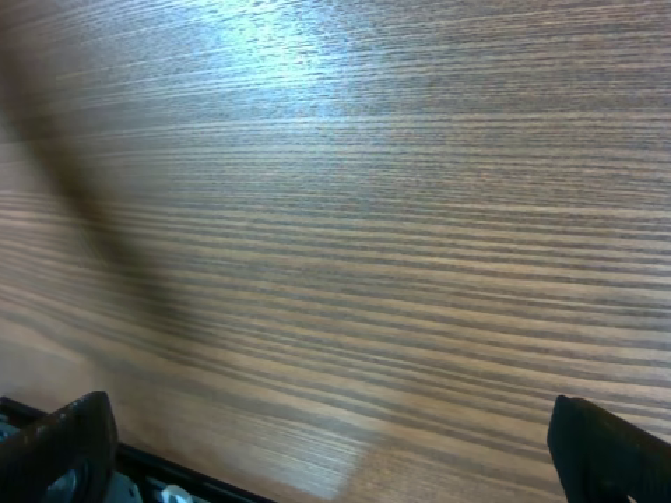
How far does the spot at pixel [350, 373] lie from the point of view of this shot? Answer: In this image, the depth of the spot at pixel [350, 373] is roughly 25.3 centimetres.
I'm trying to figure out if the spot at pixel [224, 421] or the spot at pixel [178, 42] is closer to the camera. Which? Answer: Between the spot at pixel [224, 421] and the spot at pixel [178, 42], the one closer to the camera is the spot at pixel [178, 42].
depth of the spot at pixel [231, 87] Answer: Relative to the camera, the spot at pixel [231, 87] sits at a depth of 21.9 centimetres.
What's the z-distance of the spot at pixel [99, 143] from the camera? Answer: The spot at pixel [99, 143] has a depth from the camera of 27.6 centimetres.
